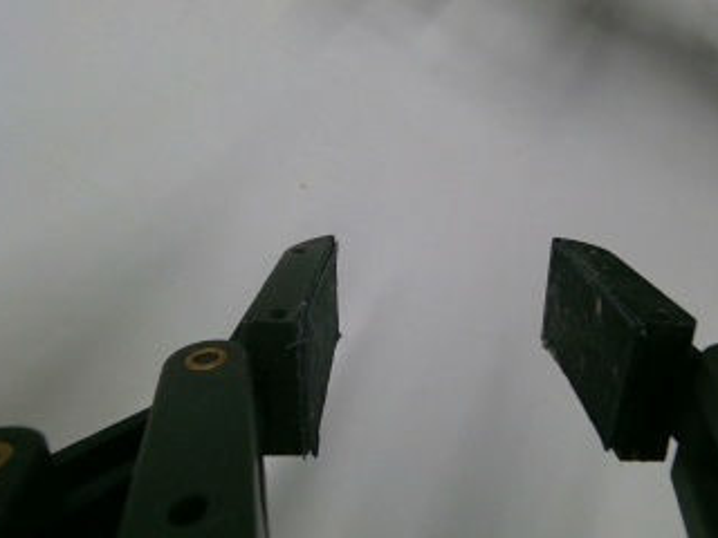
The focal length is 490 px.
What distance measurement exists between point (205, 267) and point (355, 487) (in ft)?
0.29

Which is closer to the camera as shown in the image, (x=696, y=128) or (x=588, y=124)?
(x=588, y=124)

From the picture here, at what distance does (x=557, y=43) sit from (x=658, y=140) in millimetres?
81

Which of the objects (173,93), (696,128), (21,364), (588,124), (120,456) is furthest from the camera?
(696,128)

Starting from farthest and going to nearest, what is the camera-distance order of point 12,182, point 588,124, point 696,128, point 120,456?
point 696,128 → point 588,124 → point 12,182 → point 120,456

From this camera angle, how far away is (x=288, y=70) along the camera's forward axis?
21.8cm

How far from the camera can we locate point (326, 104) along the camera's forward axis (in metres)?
0.22

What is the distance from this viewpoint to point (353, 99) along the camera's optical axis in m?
0.22

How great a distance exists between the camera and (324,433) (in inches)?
6.17

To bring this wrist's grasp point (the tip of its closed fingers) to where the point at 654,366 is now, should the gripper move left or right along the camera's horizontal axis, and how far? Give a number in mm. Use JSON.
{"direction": "right", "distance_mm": 27}

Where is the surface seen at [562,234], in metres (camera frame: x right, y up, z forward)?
(0.093, 0.016, 0.217)

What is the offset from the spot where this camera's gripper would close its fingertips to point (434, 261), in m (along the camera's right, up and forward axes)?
(0.012, 0.005, 0.084)

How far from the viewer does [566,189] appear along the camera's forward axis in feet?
0.76

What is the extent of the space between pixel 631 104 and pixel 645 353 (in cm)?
25.7

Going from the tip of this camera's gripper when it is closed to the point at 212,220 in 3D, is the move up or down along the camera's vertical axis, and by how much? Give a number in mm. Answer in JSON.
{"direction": "up", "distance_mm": 19}

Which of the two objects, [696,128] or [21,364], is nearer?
[21,364]

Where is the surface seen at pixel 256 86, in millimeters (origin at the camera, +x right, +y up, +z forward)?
(-43, 78, 210)

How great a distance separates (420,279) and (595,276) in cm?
10.6

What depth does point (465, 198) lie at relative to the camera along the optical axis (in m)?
0.21

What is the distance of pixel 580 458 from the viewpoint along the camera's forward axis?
0.569ft

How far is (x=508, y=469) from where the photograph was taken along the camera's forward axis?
16.6 centimetres

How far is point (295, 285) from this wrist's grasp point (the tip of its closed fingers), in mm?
38

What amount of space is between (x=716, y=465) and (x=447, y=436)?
0.358 ft

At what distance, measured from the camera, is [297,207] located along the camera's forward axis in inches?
7.48

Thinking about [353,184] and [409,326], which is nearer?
[409,326]

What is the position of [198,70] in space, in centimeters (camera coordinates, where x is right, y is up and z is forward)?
(-6.6, 8.2, 20.6)

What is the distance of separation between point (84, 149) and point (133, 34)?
0.06m
